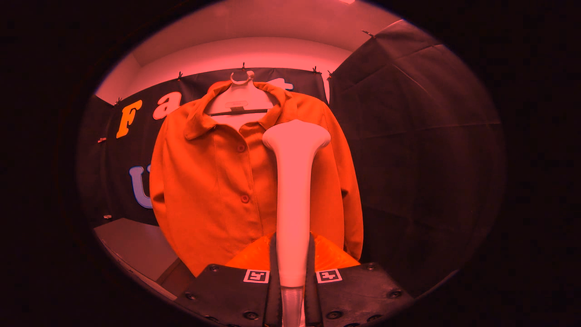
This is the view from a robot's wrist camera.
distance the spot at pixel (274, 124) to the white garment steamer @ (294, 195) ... 19.7 cm.
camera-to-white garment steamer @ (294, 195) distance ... 12.8 cm.
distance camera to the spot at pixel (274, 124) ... 27.5 cm.
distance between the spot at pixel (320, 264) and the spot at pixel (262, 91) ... 36.3 cm.
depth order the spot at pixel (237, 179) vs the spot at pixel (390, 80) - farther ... The spot at pixel (390, 80).
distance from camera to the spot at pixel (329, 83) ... 100.3 cm.
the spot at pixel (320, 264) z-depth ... 8.0 cm.
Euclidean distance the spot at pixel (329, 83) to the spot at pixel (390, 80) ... 68.7 cm.
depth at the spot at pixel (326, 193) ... 28.6 cm.
